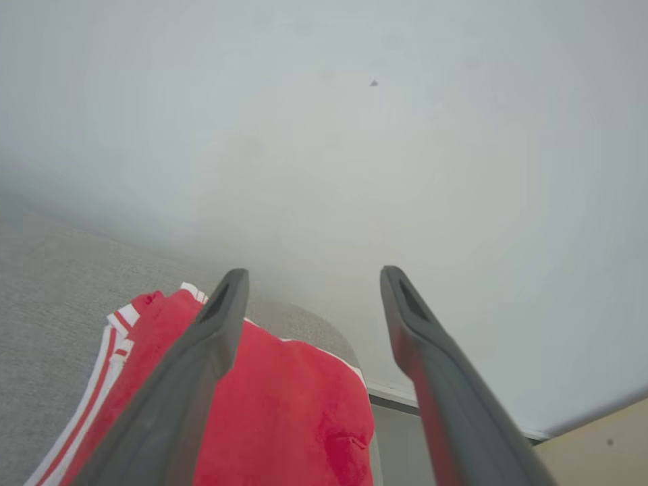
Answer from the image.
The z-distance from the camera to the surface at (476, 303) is 49.8 centimeters.
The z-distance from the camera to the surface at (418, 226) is 42.3 centimeters.
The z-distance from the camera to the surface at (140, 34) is 30.9 centimeters.
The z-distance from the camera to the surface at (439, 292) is 48.6 centimeters.
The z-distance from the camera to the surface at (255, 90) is 33.6 centimeters.
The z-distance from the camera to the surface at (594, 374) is 60.7 centimeters.
